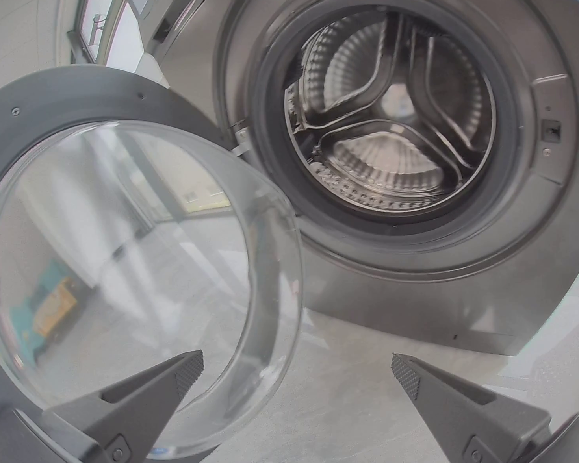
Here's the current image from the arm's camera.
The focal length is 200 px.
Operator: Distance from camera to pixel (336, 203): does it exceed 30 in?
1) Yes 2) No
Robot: 2
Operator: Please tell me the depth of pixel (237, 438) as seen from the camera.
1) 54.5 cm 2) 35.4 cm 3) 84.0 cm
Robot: 2
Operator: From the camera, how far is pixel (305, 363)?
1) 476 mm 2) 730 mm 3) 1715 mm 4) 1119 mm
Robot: 1
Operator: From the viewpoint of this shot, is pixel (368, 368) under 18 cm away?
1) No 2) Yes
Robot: 1
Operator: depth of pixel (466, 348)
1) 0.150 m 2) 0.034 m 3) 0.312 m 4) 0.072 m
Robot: 3
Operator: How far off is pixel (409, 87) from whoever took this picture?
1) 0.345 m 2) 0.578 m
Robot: 1
